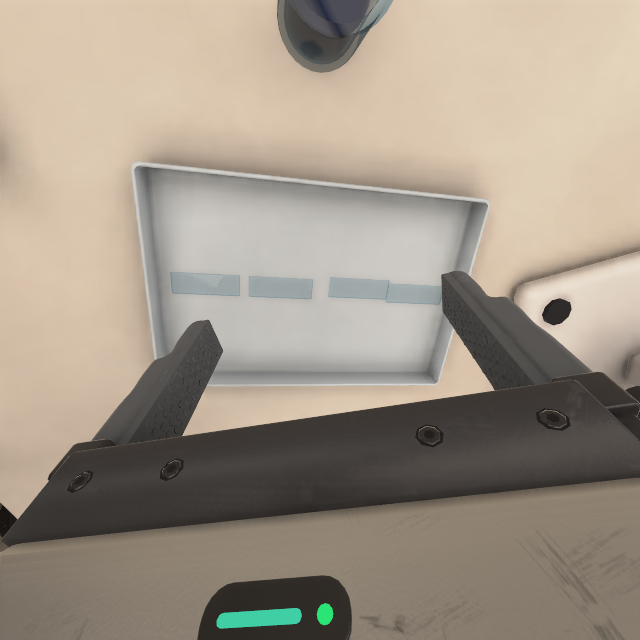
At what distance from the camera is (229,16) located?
275mm

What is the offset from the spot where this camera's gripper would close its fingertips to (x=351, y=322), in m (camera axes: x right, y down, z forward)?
(0.039, 0.006, 0.255)

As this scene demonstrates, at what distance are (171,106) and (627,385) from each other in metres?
0.711

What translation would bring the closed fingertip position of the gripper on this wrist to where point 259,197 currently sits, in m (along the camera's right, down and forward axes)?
(-0.066, -0.127, 0.180)

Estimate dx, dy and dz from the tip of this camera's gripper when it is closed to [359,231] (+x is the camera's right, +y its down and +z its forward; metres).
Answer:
(0.044, -0.100, 0.210)

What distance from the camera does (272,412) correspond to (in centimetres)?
45.2

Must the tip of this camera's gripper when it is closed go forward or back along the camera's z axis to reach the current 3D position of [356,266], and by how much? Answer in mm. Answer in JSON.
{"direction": "forward", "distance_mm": 226}

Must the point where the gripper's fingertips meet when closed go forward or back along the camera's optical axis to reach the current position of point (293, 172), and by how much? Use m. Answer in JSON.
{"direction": "forward", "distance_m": 0.179}

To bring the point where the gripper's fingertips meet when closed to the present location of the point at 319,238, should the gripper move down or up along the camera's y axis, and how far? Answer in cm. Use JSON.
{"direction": "up", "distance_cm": 9.1}

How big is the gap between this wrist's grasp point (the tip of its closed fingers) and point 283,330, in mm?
251

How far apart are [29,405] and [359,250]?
0.452 meters

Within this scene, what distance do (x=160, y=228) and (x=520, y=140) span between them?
0.406 metres

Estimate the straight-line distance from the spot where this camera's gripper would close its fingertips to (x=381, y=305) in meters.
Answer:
0.264

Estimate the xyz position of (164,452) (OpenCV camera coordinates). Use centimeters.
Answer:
(-3.3, 2.8, 6.7)

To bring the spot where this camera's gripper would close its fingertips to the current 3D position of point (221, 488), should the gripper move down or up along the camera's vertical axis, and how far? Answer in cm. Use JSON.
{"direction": "down", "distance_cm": 3.3}

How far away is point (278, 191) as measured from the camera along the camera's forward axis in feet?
1.093

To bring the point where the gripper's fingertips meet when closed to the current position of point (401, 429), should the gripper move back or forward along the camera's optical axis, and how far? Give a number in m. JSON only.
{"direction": "back", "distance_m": 0.094}

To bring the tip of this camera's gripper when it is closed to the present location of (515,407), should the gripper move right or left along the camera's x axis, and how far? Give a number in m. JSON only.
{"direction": "right", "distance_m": 0.034}

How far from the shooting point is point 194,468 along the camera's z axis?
0.062m

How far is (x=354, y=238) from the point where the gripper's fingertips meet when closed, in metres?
0.234
